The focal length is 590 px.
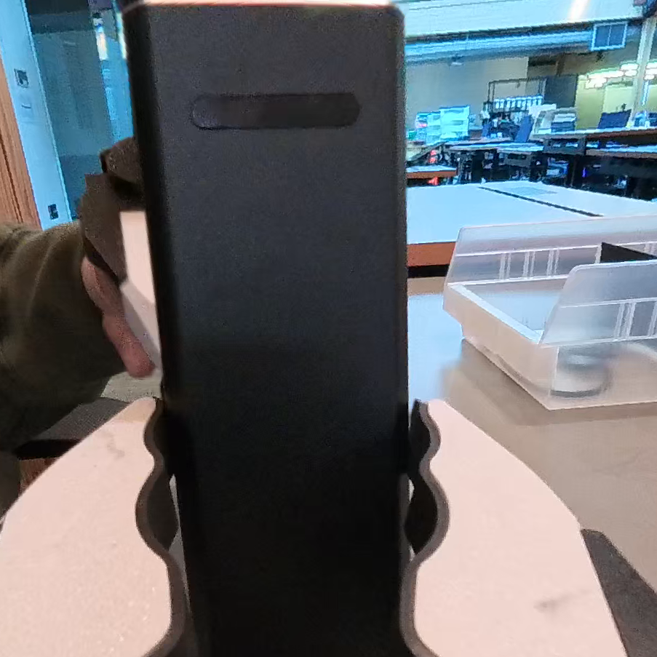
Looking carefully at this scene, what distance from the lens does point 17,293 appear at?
1.057ft

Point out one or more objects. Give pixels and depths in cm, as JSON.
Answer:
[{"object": "black hub", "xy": [274, 349], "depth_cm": 11.8}]

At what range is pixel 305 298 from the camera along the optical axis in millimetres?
119

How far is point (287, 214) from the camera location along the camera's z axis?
0.117 metres

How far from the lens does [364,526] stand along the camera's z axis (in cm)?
12.4

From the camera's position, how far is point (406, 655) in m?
0.067

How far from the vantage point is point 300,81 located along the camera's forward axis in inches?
4.55

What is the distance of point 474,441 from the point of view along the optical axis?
0.364ft

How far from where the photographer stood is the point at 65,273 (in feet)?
1.021
